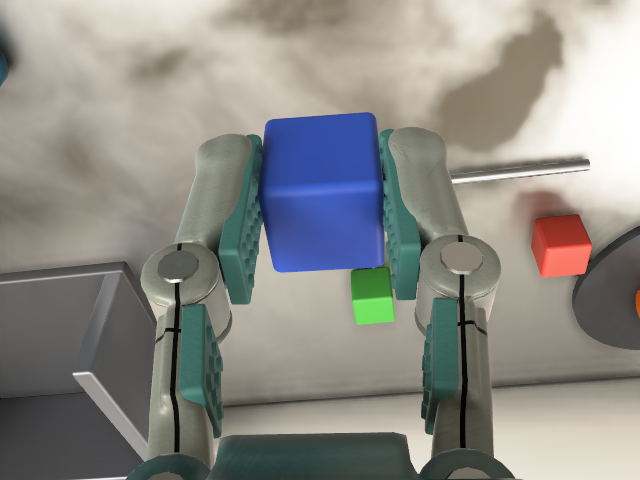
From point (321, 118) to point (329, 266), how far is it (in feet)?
0.107

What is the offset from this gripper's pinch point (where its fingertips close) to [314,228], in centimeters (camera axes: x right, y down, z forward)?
(-0.1, 0.7, 0.1)

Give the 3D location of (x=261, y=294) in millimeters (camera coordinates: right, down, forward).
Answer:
(-39, 36, 390)

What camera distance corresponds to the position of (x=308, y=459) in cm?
6.4

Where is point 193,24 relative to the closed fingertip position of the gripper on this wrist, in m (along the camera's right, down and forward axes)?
(-0.056, -0.085, 0.137)

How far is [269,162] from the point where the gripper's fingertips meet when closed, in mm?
12

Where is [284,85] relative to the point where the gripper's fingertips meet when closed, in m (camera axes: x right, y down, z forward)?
(-0.017, -0.064, 0.159)

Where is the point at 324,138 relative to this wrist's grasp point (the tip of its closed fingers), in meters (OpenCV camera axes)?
(0.001, -0.012, 0.004)

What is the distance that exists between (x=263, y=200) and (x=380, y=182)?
0.023m

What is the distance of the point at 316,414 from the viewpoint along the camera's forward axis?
1.552ft

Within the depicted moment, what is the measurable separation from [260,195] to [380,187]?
2.3 cm

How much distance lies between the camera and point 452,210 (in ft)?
0.341

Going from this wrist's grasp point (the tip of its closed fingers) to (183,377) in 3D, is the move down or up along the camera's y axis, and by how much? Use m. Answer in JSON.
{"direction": "down", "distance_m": 0.029}

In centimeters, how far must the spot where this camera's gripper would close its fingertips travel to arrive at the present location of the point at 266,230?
1.4

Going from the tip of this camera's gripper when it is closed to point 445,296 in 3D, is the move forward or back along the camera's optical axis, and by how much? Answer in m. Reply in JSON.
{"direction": "back", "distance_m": 0.027}

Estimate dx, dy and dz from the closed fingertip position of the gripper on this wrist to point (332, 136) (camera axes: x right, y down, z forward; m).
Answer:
(0.002, -0.012, 0.005)

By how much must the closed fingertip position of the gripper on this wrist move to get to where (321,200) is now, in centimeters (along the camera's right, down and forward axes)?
(0.0, 0.2, -0.5)

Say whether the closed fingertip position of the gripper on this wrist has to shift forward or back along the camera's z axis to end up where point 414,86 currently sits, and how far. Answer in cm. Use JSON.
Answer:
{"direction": "forward", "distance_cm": 15.9}

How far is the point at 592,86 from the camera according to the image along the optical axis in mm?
278

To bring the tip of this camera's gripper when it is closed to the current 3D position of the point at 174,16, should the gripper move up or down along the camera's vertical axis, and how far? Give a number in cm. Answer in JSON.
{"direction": "up", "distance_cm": 8.7}
